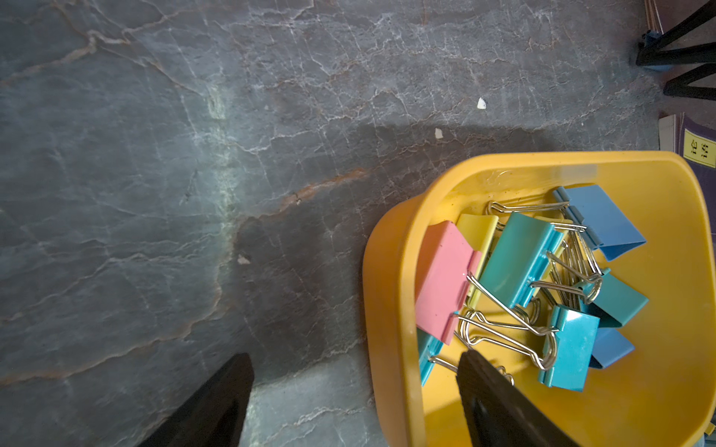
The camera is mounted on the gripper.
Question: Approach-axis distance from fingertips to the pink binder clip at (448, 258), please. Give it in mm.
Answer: about 47 millimeters

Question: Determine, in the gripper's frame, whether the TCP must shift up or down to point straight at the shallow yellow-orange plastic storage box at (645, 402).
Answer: down

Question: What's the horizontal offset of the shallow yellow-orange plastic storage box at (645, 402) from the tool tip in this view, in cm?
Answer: right 19.8 centimeters

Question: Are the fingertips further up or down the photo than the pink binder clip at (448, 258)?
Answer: down

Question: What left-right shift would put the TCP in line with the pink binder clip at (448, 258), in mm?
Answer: right 49 millimeters

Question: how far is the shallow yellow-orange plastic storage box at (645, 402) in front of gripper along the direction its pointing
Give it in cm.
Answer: about 3.7 centimeters

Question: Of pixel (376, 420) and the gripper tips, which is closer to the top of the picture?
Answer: the gripper tips

